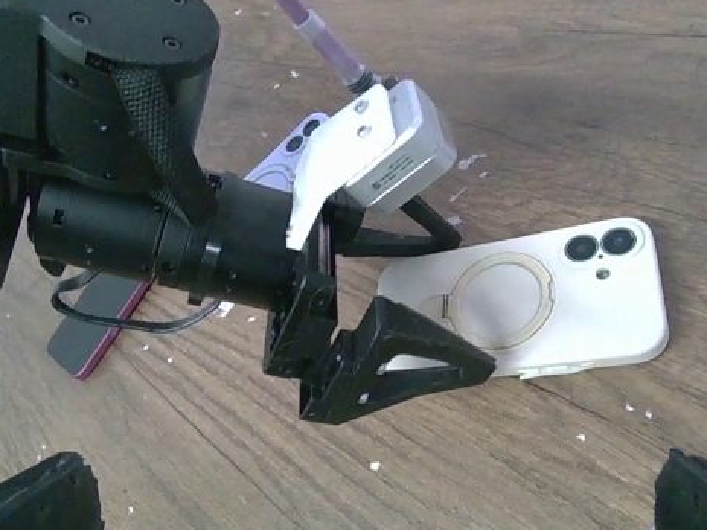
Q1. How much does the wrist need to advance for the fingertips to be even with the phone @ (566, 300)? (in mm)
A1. Still 187 millimetres.

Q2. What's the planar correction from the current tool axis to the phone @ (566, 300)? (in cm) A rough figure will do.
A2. It's 9 centimetres to the right and 6 centimetres down.

